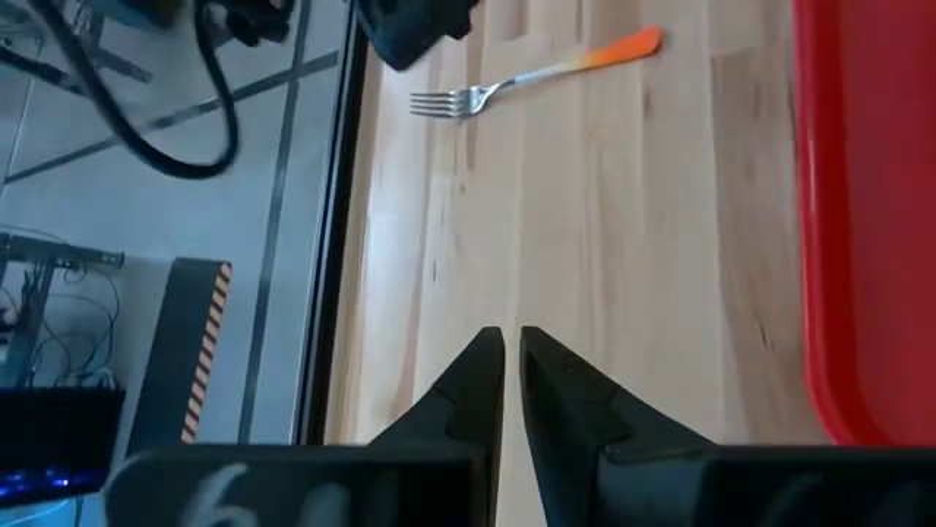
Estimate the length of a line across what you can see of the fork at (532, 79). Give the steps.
Actual size: about 21.7 cm
Edges: (412, 113), (660, 43)
Apparent size = sqrt((660 - 412)^2 + (113 - 43)^2) = 258 px
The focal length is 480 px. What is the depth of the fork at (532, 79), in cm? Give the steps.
Distance from the camera = focal length * actual size / apparent size = 480 * 21.7 / 258 = 40.4 cm
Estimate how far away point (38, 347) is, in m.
2.745
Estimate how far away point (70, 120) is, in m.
3.551
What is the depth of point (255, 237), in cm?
210.5
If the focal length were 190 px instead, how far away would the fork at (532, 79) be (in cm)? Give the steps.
Distance from the camera = focal length * actual size / apparent size = 190 * 21.7 / 258 = 16.0 cm
